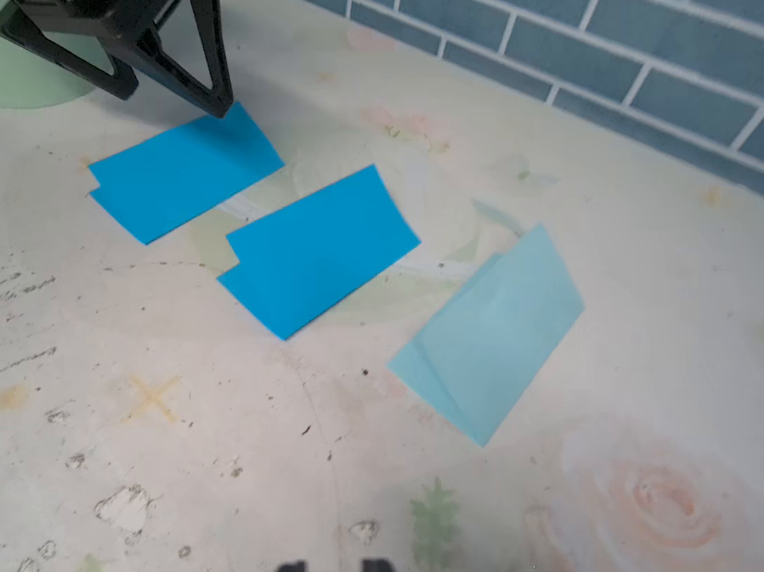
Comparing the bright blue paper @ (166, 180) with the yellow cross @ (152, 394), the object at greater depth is the bright blue paper.
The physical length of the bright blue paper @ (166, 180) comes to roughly 4.9 inches.
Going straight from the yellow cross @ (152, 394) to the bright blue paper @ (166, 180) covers 5.9 inches.
